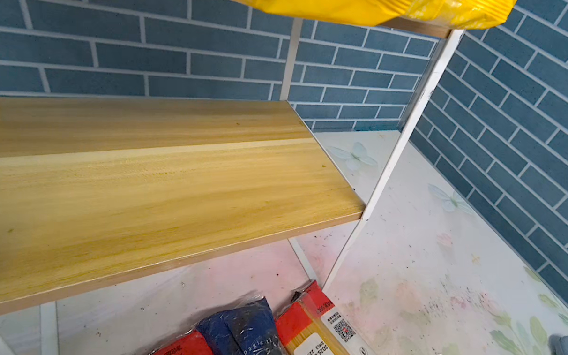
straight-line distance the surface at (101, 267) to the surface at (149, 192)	67mm
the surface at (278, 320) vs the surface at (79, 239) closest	The surface at (79, 239)
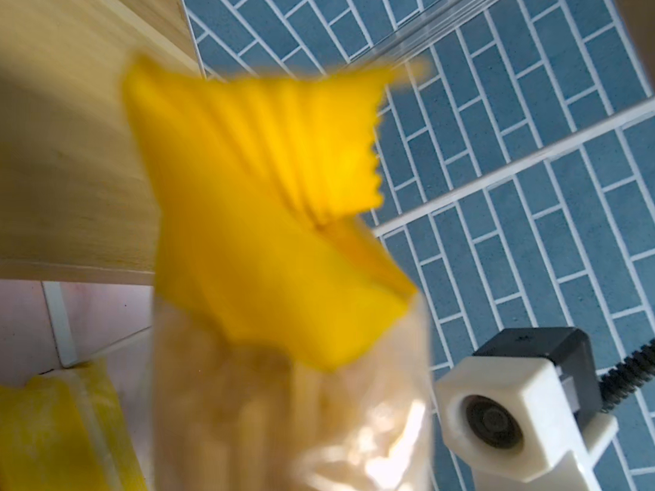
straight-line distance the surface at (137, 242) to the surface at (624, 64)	681mm
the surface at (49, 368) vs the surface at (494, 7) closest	The surface at (49, 368)
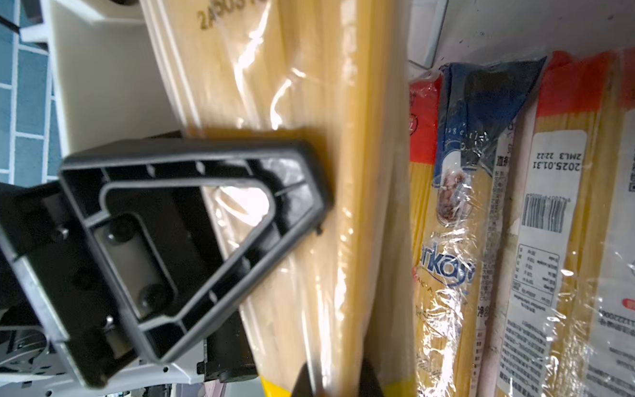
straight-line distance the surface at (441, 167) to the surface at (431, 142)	24mm
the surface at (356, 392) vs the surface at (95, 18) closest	The surface at (356, 392)
